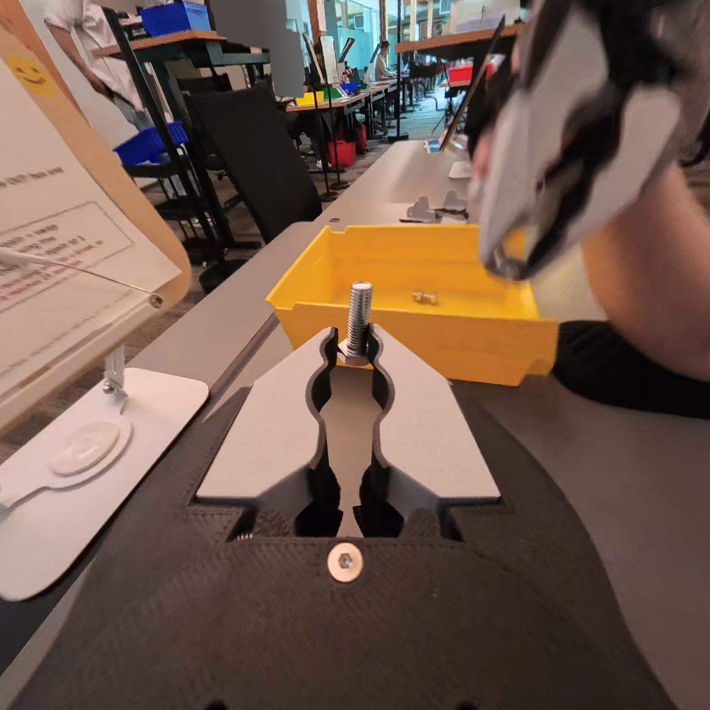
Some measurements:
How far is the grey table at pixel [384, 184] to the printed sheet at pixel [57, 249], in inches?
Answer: ~41.8 inches
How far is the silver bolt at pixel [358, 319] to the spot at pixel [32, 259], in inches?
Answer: ~9.4 inches
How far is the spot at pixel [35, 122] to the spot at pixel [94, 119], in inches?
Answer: ~198.6 inches
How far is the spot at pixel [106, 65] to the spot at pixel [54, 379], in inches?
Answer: ~120.2 inches
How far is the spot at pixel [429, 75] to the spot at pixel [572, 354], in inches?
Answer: ~76.1 inches
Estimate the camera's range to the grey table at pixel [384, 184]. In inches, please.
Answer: The depth is 42.4 inches.
